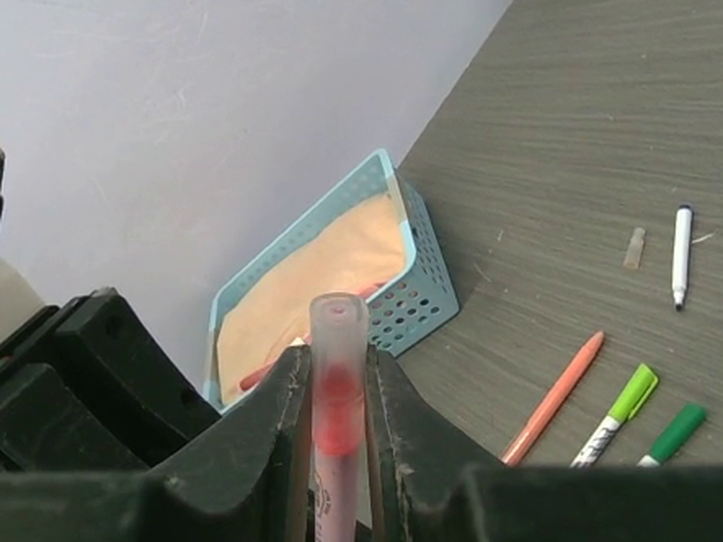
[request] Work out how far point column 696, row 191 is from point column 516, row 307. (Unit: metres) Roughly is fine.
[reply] 0.16 m.
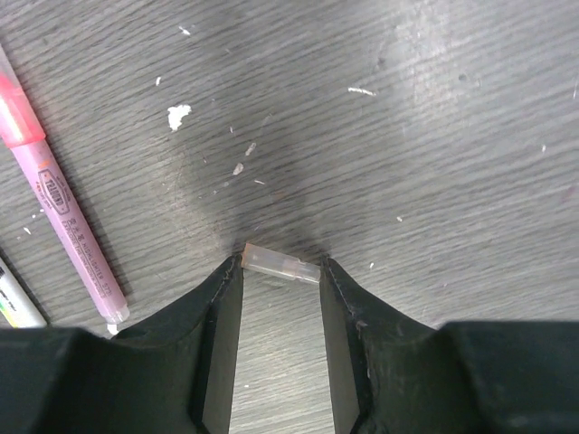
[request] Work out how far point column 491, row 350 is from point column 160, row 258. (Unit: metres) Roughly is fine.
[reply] 0.14 m.
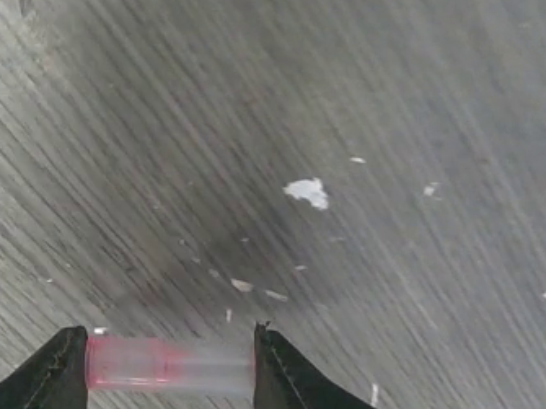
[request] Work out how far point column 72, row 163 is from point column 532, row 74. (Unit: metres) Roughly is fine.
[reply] 0.10 m.
